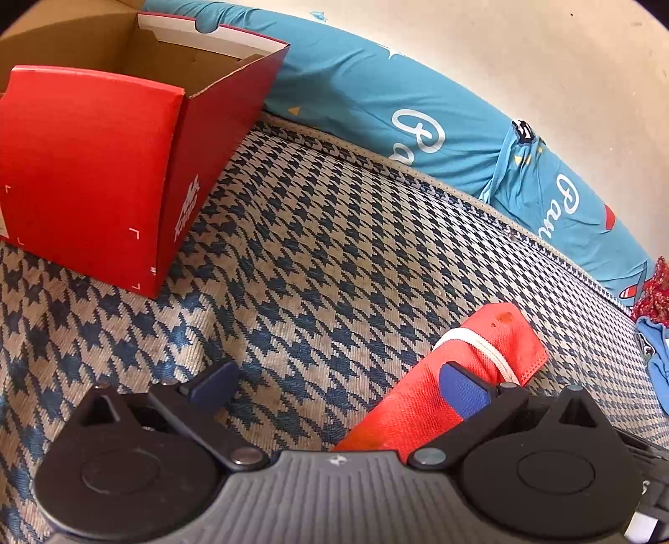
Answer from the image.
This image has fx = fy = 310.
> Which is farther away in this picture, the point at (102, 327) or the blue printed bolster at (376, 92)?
The blue printed bolster at (376, 92).
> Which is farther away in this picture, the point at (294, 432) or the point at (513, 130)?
The point at (513, 130).
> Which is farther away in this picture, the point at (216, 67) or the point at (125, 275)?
The point at (216, 67).
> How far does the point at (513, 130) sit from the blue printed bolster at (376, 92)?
234mm.
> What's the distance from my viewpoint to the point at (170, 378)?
130mm.
